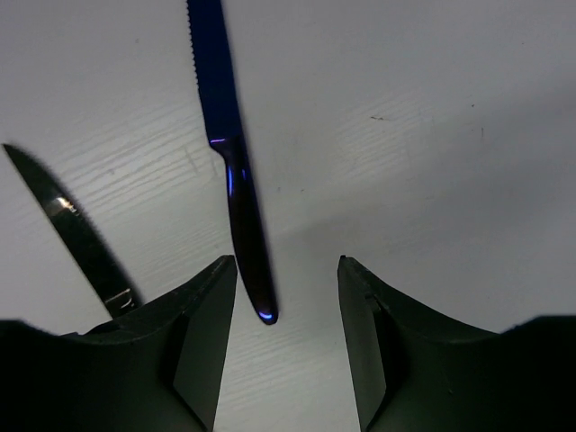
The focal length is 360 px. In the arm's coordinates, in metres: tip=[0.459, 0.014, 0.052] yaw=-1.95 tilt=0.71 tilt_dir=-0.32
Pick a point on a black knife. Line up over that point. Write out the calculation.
Black knife: pixel (71, 229)
Going straight down, the gripper lands at: (291, 240)
Error right in the image ~ -0.124 m
Error up in the image ~ 0.006 m
Image right, in the arm's axes = (cos(yaw), sin(yaw)) = (cos(-1.95), sin(-1.95)) = (-0.370, -0.929)
Image up, in the arm's axes = (-sin(yaw), cos(yaw)) = (0.929, -0.370)
Move = error right * image right + error up * image up = -0.124 * (-0.370, -0.929) + 0.006 * (0.929, -0.370) = (0.051, 0.113) m
Target = tip + move = (0.459, 0.014) + (0.051, 0.113) = (0.510, 0.127) m
Distance to move = sqrt(0.051**2 + 0.113**2) = 0.124 m
Lined up already (within 0.02 m)? 0.124 >= 0.02, so no
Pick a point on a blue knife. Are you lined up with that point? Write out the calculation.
Blue knife: pixel (230, 152)
Going straight down, the gripper lands at: (291, 240)
Error right in the image ~ -0.030 m
Error up in the image ~ 0.047 m
Image right, in the arm's axes = (cos(yaw), sin(yaw)) = (cos(-1.95), sin(-1.95)) = (-0.370, -0.929)
Image up, in the arm's axes = (-sin(yaw), cos(yaw)) = (0.929, -0.370)
Move = error right * image right + error up * image up = -0.030 * (-0.370, -0.929) + 0.047 * (0.929, -0.370) = (0.055, 0.010) m
Target = tip + move = (0.459, 0.014) + (0.055, 0.010) = (0.514, 0.024) m
Distance to move = sqrt(0.055**2 + 0.010**2) = 0.056 m
Lined up (within 0.02 m)? 0.056 >= 0.02, so no
